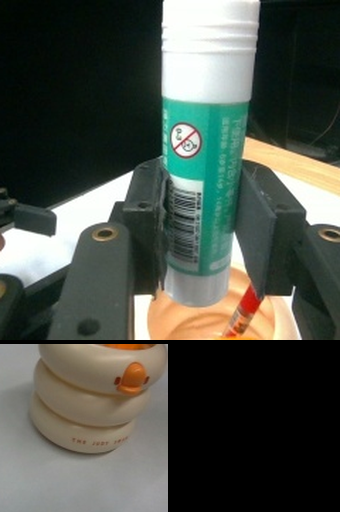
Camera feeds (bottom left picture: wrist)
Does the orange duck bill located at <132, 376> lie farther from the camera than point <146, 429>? no
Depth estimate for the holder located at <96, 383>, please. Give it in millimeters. approx. 180mm
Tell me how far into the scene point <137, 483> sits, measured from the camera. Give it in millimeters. approx. 227mm
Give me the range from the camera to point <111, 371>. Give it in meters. approx. 0.175m
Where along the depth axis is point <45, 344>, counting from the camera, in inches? approx. 7.3in
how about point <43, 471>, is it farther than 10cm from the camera yes
